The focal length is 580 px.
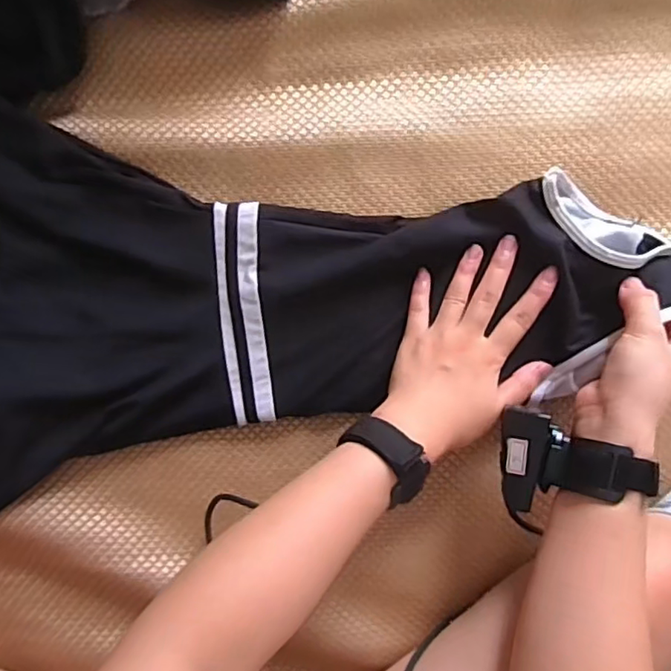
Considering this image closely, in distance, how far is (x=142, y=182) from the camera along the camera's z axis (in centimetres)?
45.4

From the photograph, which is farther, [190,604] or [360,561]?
[360,561]

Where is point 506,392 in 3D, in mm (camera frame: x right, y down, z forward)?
(122, 43, 415)

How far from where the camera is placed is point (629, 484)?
34.7cm

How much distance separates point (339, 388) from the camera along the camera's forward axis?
450 millimetres

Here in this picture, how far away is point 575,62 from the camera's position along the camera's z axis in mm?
480

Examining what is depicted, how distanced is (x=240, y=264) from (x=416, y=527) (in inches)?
9.69

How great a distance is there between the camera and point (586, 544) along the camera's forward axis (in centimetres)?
34.8

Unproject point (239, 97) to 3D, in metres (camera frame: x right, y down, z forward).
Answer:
(-0.074, -0.178, 0.474)

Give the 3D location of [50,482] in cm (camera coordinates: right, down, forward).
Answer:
(-22.4, 11.7, 44.3)

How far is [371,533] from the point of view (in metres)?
0.458

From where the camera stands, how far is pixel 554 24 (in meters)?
0.474

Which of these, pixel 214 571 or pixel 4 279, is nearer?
pixel 214 571

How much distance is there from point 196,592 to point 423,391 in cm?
20.2

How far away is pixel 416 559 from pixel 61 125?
16.88 inches

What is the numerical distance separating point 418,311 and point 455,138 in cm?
13.6

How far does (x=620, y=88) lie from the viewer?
0.477 metres

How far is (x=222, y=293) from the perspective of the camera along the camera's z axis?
43.7 centimetres

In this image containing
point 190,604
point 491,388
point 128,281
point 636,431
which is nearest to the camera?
point 190,604

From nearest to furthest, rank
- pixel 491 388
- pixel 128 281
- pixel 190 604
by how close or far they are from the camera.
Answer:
pixel 190 604 → pixel 491 388 → pixel 128 281

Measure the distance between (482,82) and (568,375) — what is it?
23.2 centimetres

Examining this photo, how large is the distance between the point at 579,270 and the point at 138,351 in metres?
0.322

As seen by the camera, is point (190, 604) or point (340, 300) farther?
point (340, 300)
